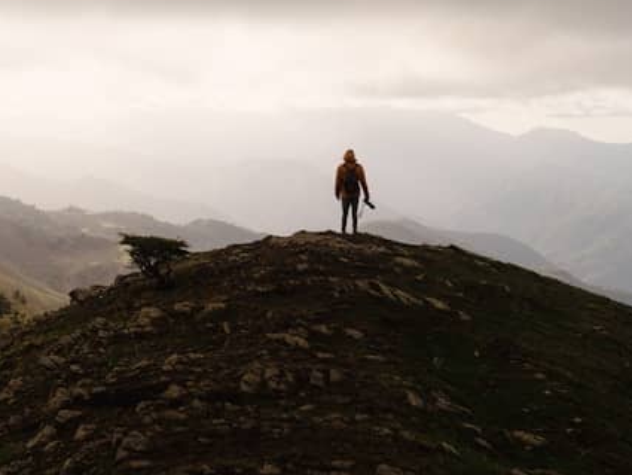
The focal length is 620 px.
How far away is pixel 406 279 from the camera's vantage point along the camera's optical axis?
28379 mm

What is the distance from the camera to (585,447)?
18024 mm

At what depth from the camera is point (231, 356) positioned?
19.5 meters

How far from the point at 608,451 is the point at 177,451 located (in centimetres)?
1216

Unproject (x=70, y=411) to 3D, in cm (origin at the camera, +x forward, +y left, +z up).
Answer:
(1790, 668, -475)

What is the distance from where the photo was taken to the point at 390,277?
91.7ft

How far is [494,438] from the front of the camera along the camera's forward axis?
17.4m

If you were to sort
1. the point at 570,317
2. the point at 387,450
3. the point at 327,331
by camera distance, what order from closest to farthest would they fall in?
the point at 387,450 → the point at 327,331 → the point at 570,317

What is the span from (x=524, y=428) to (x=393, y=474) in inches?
249

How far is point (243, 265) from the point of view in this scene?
28.9 metres

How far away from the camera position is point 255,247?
33.3 meters

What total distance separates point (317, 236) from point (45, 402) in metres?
18.6

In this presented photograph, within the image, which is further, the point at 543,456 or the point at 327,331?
the point at 327,331

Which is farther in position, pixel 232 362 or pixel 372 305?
pixel 372 305

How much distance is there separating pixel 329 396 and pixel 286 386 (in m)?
1.26

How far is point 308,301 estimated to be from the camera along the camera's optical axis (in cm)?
2392

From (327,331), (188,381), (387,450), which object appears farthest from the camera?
(327,331)

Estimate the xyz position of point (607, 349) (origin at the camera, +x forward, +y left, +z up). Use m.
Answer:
(27.77, -13.28, -5.10)

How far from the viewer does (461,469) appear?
14796 mm

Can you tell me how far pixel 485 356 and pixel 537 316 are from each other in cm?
779

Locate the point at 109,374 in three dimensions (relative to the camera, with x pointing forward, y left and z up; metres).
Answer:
(19.62, 6.22, -4.13)

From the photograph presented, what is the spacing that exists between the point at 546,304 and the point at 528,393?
1226cm

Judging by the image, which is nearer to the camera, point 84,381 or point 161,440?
point 161,440
